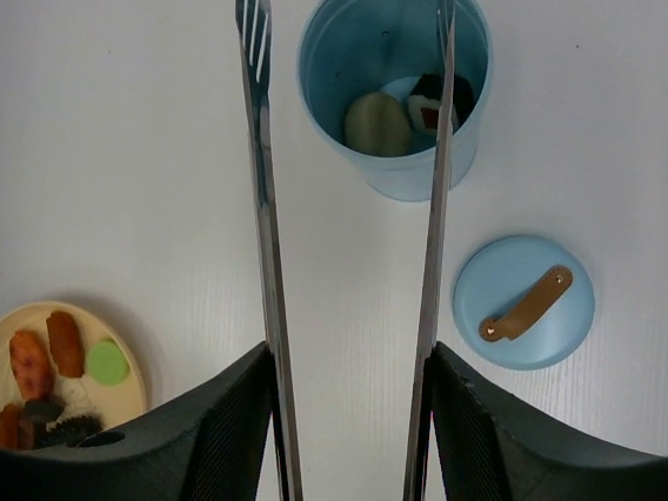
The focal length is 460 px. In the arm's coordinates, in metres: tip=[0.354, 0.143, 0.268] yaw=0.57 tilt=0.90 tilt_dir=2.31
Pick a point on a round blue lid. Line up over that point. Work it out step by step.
Round blue lid: at (503, 282)
Going straight down, the gripper lands at: (410, 310)
Gap right in the image ≈ 0.075 m
Gap up in the image ≈ 0.024 m
Image right, in the arm's axes = (cos(yaw), sin(yaw)) = (cos(0.57), sin(0.57)) = (0.842, 0.540)
Image up, in the arm's axes = (-sin(yaw), cos(yaw)) = (-0.540, 0.842)
Move = gap right × image right + gap up × image up = 0.075 × (0.842, 0.540) + 0.024 × (-0.540, 0.842) = (0.050, 0.061) m
New position = tip + move = (0.354, 0.143) + (0.050, 0.061) = (0.404, 0.204) m
Length of the move = √(0.050² + 0.061²) = 0.079 m
Lined up before moving (within 0.02 m)? 0.079 ≥ 0.02, so no
